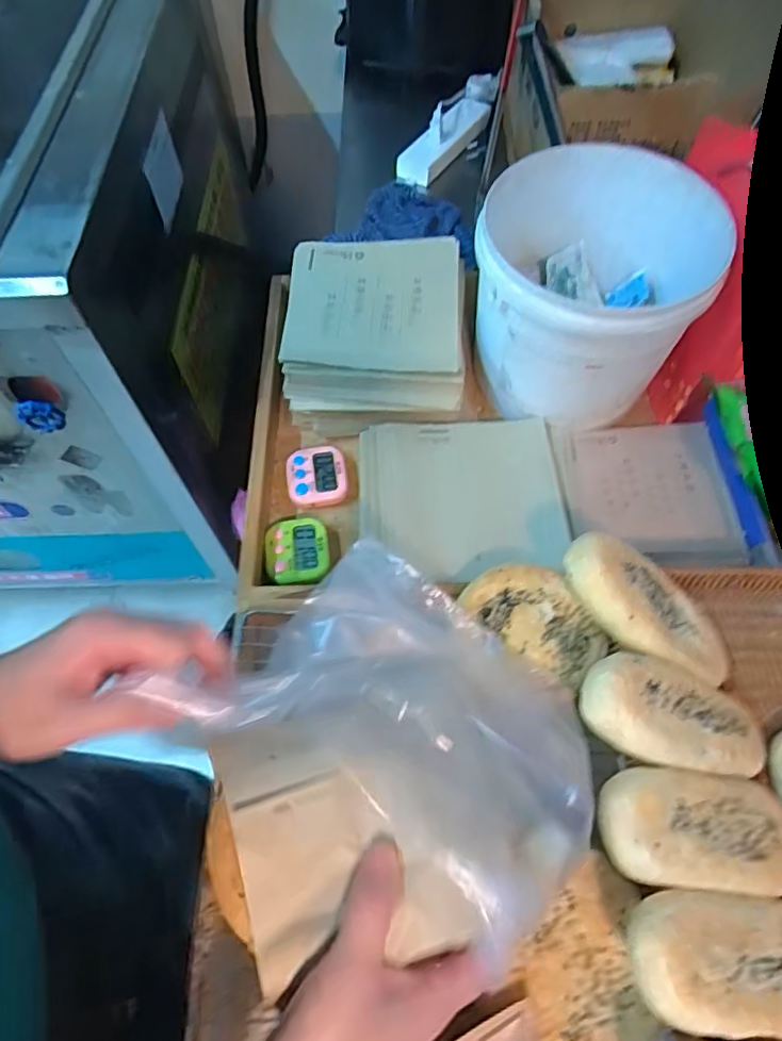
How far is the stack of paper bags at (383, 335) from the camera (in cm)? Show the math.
Endpoints: (355, 242), (355, 433)
Actual size ≈ 20.2 cm
Size in pixels = 433 - 242 = 191 px
Focal length ≈ 590 px
Depth = focal length · actual size / size in pixels = 590 · 20.2 / 191 = 62.4 cm
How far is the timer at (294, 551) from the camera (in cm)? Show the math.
Endpoints: (297, 517), (297, 585)
Actual size ≈ 6.4 cm
Size in pixels = 585 - 517 = 68 px
Depth = focal length · actual size / size in pixels = 590 · 6.4 / 68 = 55.5 cm
